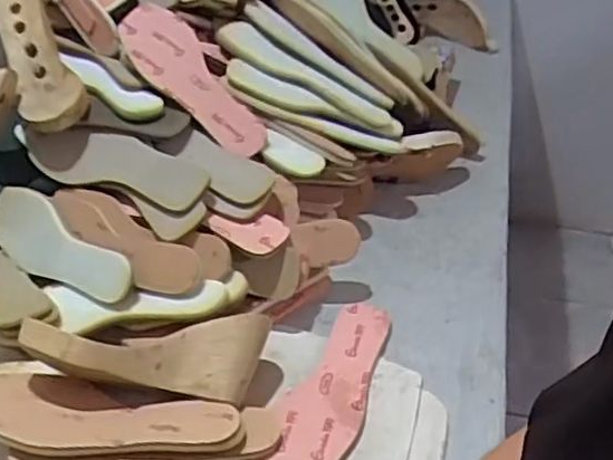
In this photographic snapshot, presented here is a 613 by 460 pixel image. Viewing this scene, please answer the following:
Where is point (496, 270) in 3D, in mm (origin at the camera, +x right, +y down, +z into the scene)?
(226, 49, 859)

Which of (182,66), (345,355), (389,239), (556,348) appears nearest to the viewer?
(345,355)

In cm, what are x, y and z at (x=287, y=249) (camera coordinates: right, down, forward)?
(-2.0, 2.1, 76.4)

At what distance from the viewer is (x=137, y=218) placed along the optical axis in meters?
0.79

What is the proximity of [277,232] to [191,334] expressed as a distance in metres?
0.15

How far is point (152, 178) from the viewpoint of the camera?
0.83 metres

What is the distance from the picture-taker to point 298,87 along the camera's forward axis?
2.874 feet

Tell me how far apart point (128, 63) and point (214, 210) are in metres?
0.22

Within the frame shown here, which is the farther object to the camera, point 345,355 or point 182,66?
point 182,66

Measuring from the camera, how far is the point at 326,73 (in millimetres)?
913

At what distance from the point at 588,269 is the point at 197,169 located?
4.629 ft

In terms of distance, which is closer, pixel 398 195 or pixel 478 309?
pixel 478 309

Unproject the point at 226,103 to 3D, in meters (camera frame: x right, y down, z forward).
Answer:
(-0.092, -0.146, 0.833)

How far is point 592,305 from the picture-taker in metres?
1.79

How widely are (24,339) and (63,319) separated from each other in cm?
10.5

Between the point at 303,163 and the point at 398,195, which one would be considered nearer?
the point at 303,163

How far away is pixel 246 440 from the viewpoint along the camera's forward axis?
66.1cm

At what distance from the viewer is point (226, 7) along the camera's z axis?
866 mm

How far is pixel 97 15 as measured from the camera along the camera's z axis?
33.84 inches

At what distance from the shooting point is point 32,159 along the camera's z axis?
2.747ft

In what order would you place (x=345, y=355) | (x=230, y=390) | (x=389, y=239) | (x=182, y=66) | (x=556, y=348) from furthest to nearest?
(x=556, y=348) > (x=389, y=239) > (x=182, y=66) > (x=345, y=355) > (x=230, y=390)

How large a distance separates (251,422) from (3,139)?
0.48 m

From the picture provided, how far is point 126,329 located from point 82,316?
0.05 m
